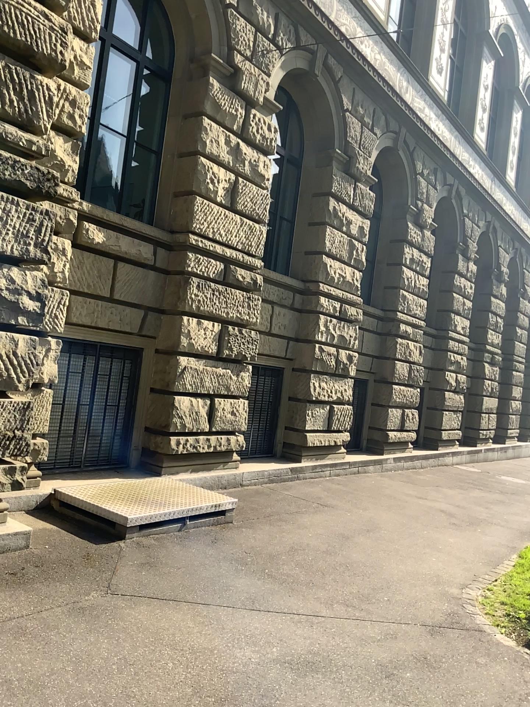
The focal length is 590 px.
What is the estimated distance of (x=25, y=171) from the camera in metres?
4.50

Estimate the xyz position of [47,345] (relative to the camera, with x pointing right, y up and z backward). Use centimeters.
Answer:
(-176, 0, -475)

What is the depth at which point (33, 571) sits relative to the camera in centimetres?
404

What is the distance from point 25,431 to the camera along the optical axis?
4609 millimetres

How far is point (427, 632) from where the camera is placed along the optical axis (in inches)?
151

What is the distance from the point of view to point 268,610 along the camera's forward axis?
156 inches

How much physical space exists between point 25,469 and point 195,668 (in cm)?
234

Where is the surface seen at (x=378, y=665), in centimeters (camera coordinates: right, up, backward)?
(66, -184, -339)

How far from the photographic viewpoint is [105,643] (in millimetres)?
3266

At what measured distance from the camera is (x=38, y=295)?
471cm

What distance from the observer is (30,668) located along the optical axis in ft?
9.62

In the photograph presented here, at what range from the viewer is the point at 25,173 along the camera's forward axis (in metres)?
4.49

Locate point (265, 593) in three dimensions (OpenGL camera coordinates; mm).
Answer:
(7, -1767, -4191)

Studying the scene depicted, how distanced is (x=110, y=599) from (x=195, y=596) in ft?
1.87
